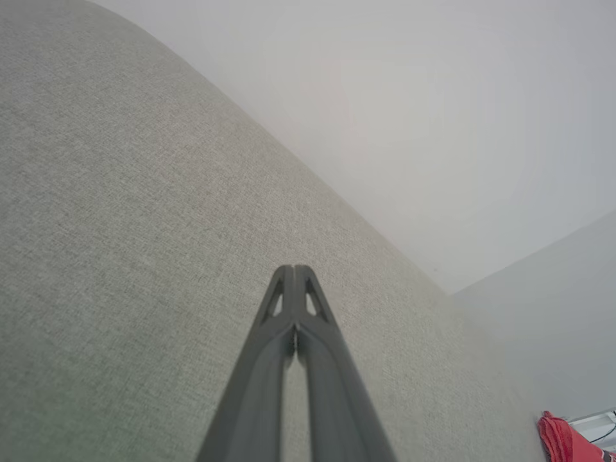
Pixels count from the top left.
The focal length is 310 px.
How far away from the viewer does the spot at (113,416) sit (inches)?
5.2 inches
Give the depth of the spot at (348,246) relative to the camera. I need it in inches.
14.1 inches
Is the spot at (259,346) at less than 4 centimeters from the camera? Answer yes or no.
no
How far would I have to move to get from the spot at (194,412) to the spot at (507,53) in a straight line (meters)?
0.652 meters
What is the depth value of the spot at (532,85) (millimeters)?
541 millimeters
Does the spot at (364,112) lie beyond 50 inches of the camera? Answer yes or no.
no
